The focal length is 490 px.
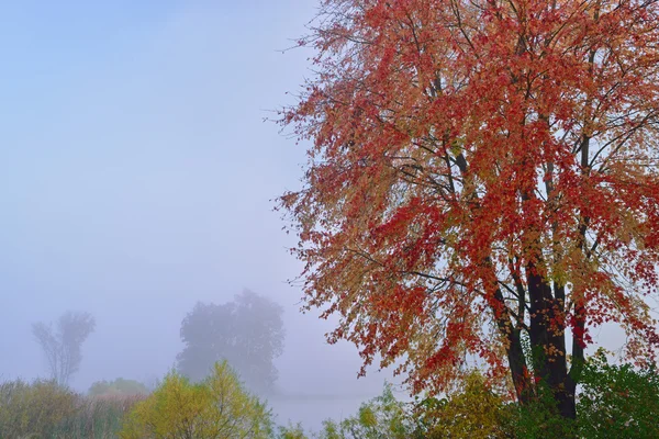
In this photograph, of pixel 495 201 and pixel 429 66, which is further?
pixel 429 66

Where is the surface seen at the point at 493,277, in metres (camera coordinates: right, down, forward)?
(2.40, 0.84, 7.15)

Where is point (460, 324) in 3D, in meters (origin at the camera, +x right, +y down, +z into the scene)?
(1.99, 1.59, 7.43)

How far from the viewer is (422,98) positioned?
8672mm

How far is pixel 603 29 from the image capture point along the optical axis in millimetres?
7637

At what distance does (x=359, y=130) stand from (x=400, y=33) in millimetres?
1680

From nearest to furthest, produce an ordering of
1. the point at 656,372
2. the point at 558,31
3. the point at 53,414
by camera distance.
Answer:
the point at 656,372
the point at 558,31
the point at 53,414

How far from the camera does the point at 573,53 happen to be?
7910mm

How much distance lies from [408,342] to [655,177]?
5.06m

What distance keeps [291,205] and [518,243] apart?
4.53m

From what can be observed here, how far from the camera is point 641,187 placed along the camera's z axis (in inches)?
284

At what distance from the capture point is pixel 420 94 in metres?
8.18

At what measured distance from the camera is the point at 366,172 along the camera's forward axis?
8.05 metres

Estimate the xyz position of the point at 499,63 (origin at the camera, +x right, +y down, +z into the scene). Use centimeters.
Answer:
(255, -235, 736)

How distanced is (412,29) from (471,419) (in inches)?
241

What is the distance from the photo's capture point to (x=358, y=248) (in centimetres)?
873

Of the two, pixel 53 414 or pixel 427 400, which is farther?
pixel 53 414

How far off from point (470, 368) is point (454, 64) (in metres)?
5.23

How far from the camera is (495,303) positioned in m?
7.20

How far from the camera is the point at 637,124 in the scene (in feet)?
27.7

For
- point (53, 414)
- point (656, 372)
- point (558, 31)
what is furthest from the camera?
point (53, 414)

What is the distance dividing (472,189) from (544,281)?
2.04m

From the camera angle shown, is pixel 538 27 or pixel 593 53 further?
pixel 593 53
